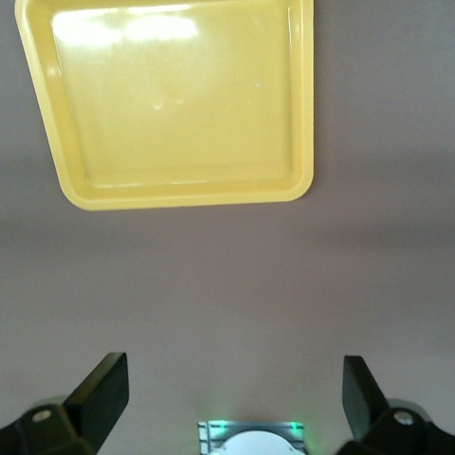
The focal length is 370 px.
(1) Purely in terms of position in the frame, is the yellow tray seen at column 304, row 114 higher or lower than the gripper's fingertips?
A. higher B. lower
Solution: A
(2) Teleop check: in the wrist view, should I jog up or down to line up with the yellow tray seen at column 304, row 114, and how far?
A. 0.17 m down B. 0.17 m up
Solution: B
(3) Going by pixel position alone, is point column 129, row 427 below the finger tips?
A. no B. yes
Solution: B
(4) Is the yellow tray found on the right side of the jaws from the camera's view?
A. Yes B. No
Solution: A
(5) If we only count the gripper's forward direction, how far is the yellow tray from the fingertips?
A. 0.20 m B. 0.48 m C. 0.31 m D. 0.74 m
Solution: C
